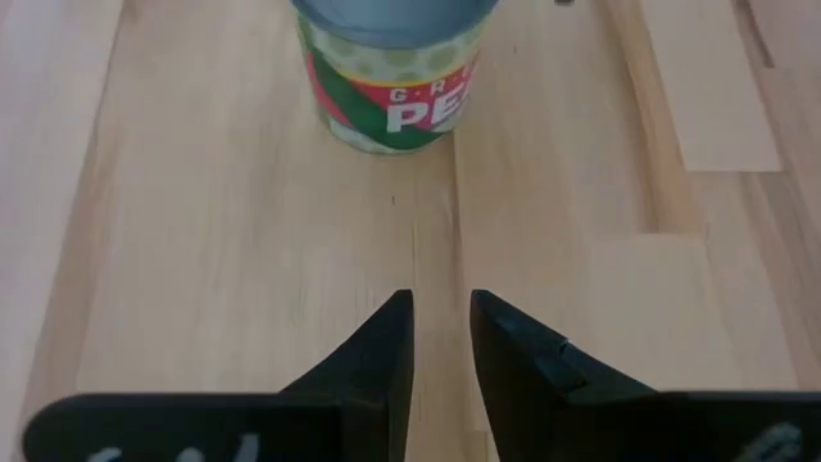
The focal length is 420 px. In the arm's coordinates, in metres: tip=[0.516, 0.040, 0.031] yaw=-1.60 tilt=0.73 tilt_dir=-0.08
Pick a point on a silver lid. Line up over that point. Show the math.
Silver lid: at (377, 23)
Spot straight below the gripper: (436, 325)
Gap right in the picture ≈ -0.020 m
Gap up in the picture ≈ 0.067 m
Picture right, in the arm's axes = (cos(yaw), sin(yaw)) = (cos(-1.60), sin(-1.60)) = (-0.029, -1.000)
Picture up, in the arm's axes = (-sin(yaw), cos(yaw)) = (1.000, -0.029)
Move = gap right × picture right + gap up × picture up = -0.020 × (-0.029, -1.000) + 0.067 × (1.000, -0.029) = (0.068, 0.018) m
New position = tip + move = (0.516, 0.040) + (0.068, 0.018) = (0.584, 0.058) m
Distance to move = √(0.068² + 0.018²) = 0.070 m
Lined up before the move (within 0.02 m)? 0.070 ≥ 0.02, so no
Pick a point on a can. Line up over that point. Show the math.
Can: at (389, 49)
Spot straight below the gripper: (436, 325)
Gap right in the picture ≈ -0.017 m
Gap up in the picture ≈ 0.063 m
Picture right, in the arm's axes = (cos(yaw), sin(yaw)) = (cos(-1.60), sin(-1.60)) = (-0.029, -1.000)
Picture up, in the arm's axes = (-sin(yaw), cos(yaw)) = (1.000, -0.029)
Move = gap right × picture right + gap up × picture up = -0.017 × (-0.029, -1.000) + 0.063 × (1.000, -0.029) = (0.063, 0.015) m
New position = tip + move = (0.516, 0.040) + (0.063, 0.015) = (0.579, 0.055) m
Distance to move = √(0.063² + 0.015²) = 0.065 m
Lined up before the move (within 0.02 m)? 0.065 ≥ 0.02, so no
